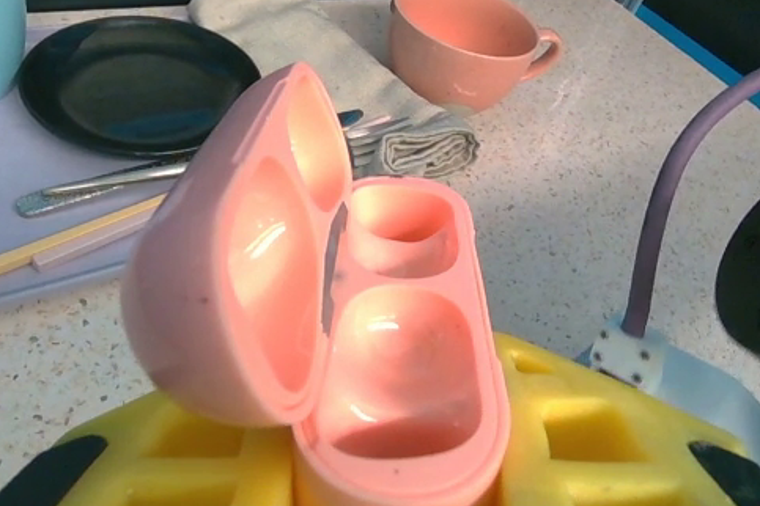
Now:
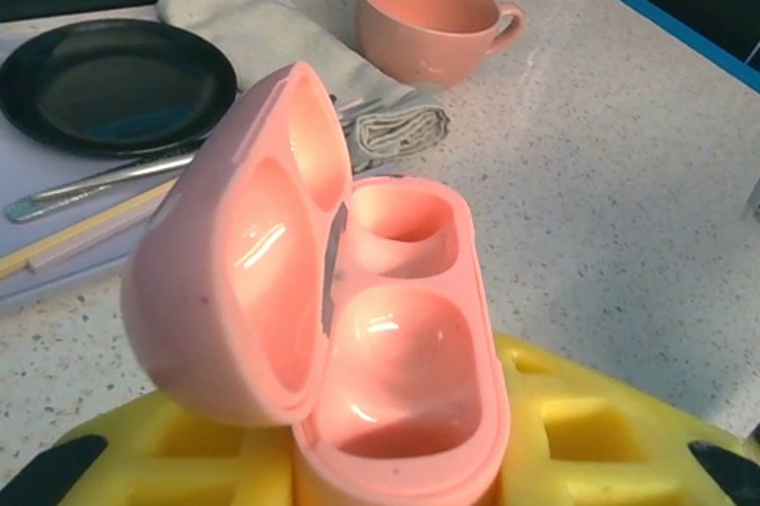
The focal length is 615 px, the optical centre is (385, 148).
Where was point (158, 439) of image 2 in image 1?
on the gripper
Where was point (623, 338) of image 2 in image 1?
hidden
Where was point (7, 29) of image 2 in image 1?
[37, 19]
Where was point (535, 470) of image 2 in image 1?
on the gripper
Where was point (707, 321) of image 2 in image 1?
[739, 380]
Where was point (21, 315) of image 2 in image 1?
[20, 313]
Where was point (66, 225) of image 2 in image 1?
[76, 223]
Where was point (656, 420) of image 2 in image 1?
on the gripper
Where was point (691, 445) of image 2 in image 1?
on the gripper
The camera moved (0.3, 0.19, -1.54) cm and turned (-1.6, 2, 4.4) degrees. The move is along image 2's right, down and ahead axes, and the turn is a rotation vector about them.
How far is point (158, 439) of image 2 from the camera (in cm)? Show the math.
In image 1: it moves with the camera, so can't triangulate
Depth by eye ~ 6.7 cm
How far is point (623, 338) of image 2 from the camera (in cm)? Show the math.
In image 1: hidden, so can't triangulate
Depth by eye ~ 36.9 cm
